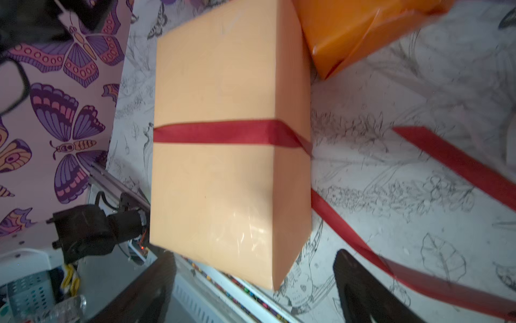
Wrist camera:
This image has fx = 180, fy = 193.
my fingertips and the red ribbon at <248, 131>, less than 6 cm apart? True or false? False
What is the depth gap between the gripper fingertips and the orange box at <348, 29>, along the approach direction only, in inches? 5.6 in
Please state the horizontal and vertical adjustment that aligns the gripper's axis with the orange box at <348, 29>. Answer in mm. Right: 89 mm, up: 113 mm
